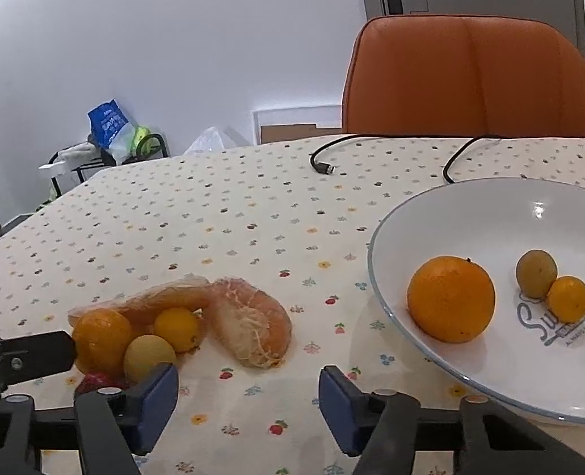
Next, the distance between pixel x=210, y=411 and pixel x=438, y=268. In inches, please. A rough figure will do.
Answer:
I get 5 in.
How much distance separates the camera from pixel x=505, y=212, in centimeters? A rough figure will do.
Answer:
It's 26 cm away.
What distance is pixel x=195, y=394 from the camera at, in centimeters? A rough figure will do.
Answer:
Maybe 19 cm.
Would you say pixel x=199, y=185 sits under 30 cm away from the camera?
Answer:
no
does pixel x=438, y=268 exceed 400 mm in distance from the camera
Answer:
no
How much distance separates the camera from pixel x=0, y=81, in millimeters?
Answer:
I'd estimate 1938 mm.
